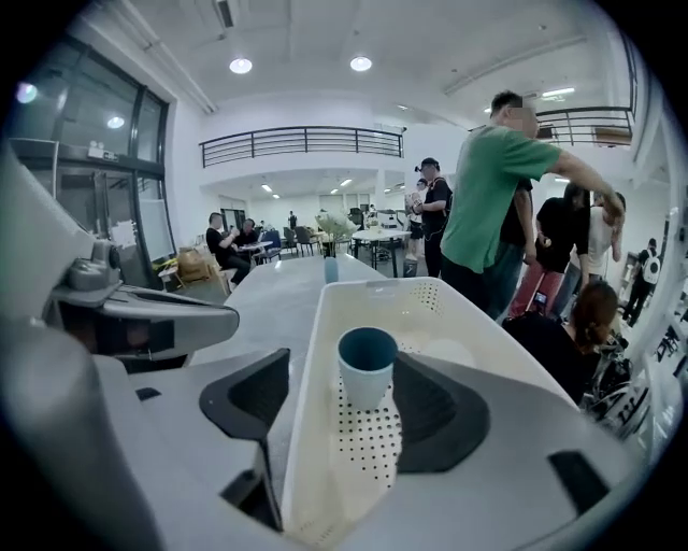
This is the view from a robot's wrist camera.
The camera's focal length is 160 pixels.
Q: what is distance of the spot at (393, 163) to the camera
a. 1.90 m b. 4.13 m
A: b
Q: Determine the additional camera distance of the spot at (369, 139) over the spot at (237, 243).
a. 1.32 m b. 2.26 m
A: a
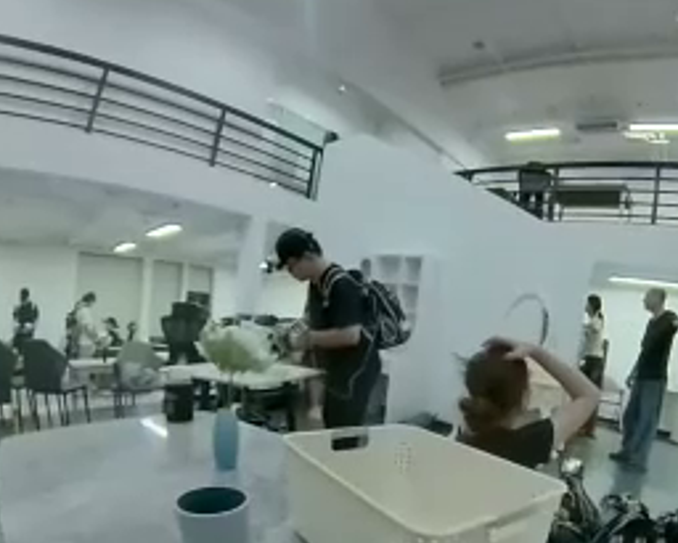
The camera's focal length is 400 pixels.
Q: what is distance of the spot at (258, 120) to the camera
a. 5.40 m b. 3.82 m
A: a
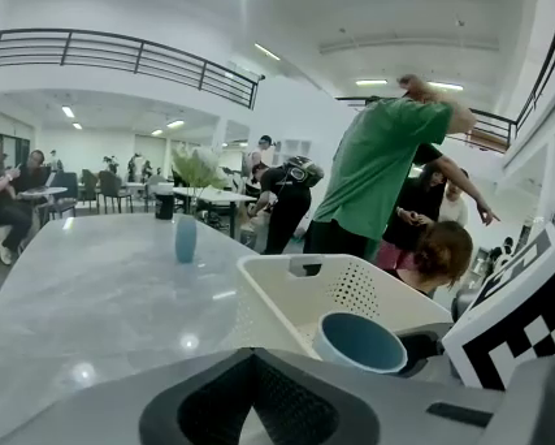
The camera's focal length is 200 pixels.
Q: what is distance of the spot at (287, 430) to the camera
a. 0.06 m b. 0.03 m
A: a
